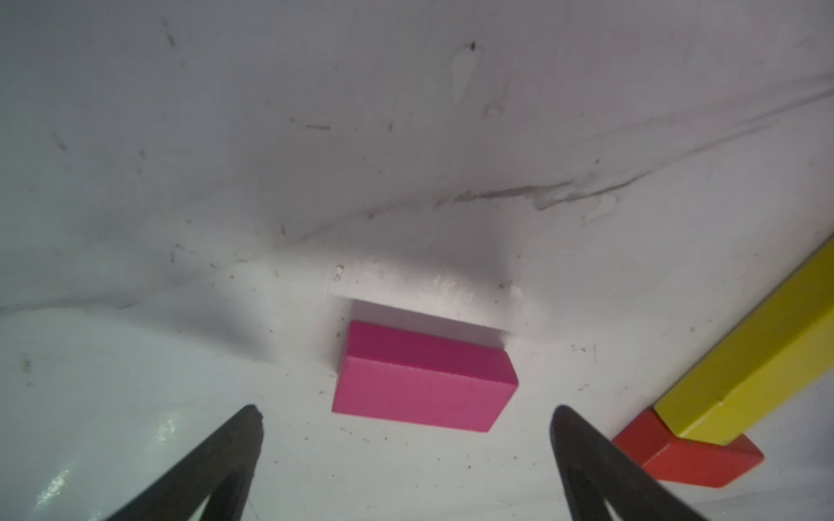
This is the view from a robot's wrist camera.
Prompt: I'd like the distance from the camera to the magenta block located at (x=420, y=384). Give it in mm. Digits only.
Response: 97

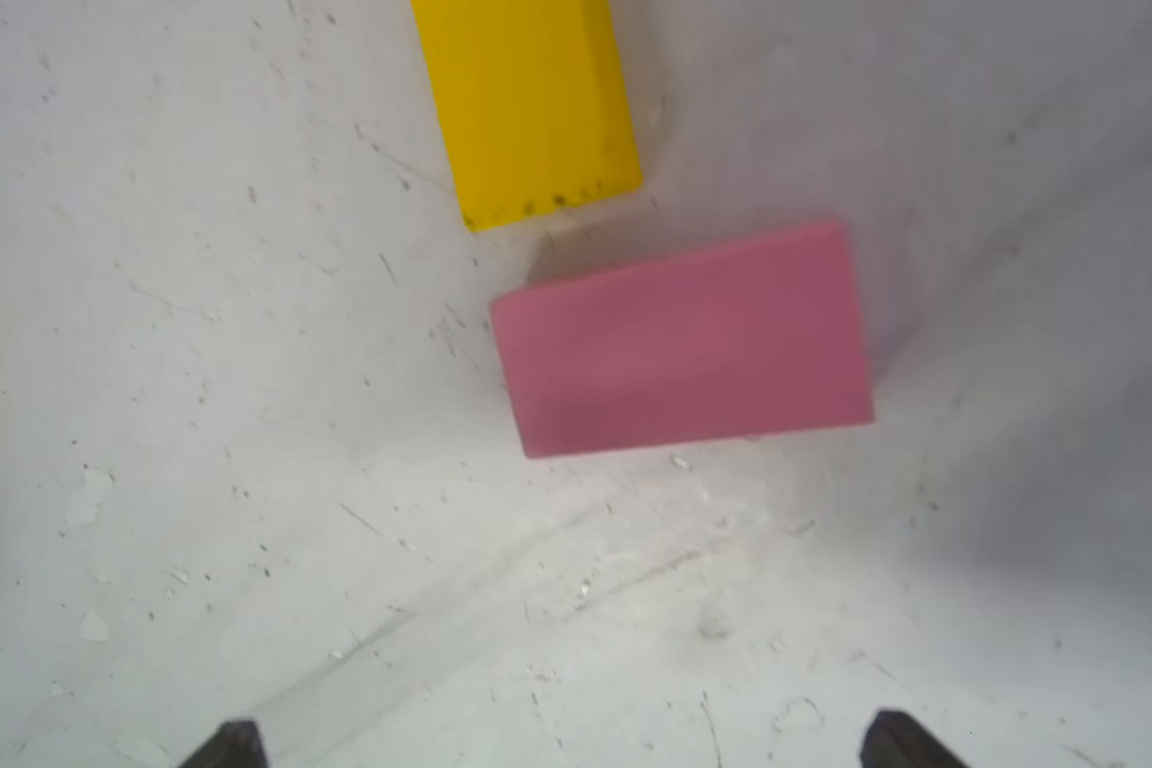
Prompt: I'd like the distance from the camera to the light pink block located at (x=688, y=340). Give it in mm. Digits only.
Response: 111

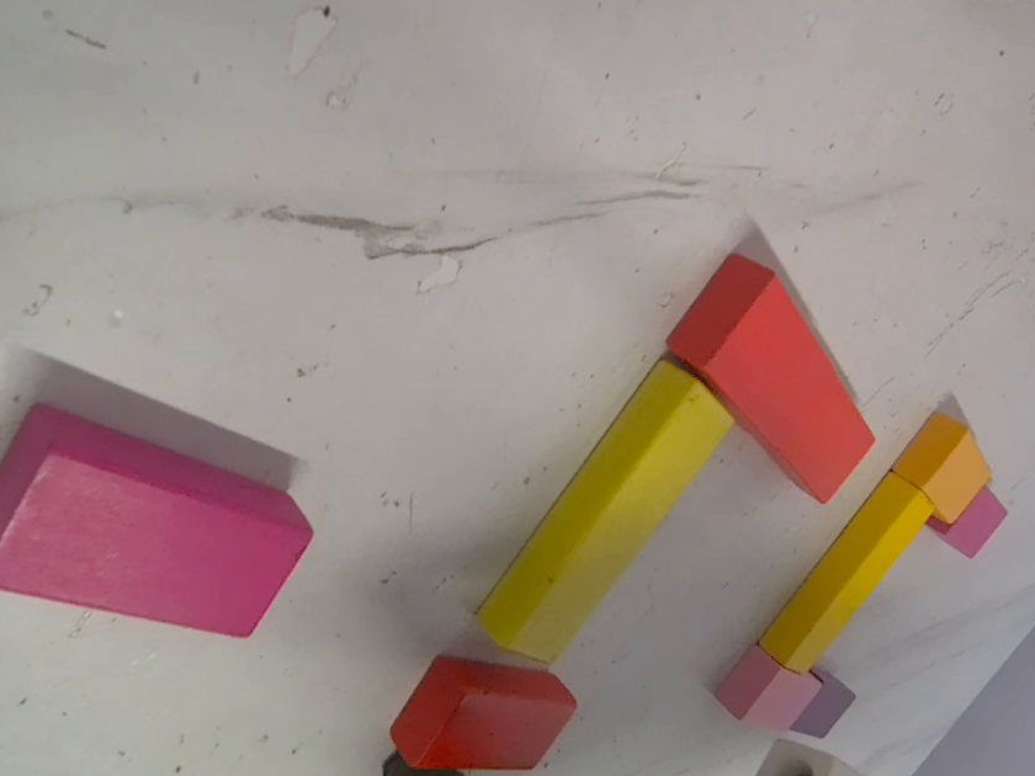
Prompt: I'd like the distance from the camera to the long yellow block located at (x=603, y=505). Give it in mm. Digits only.
Response: 231

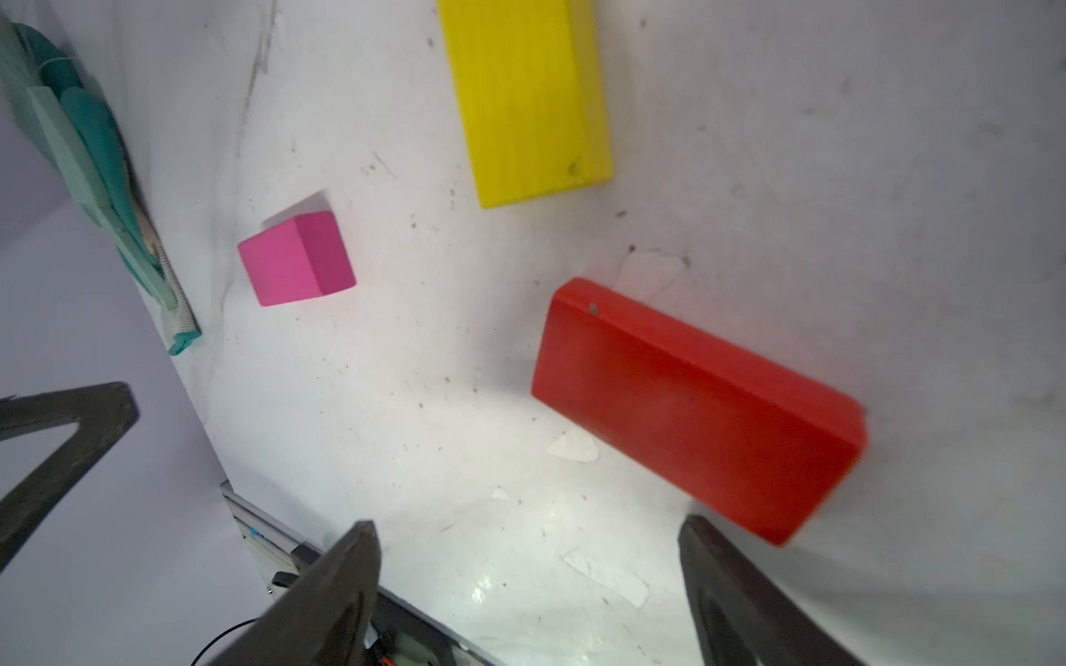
Prompt: I'd like the distance from the camera to the loose red block located at (x=699, y=408). Give it in mm. Digits only.
Response: 75

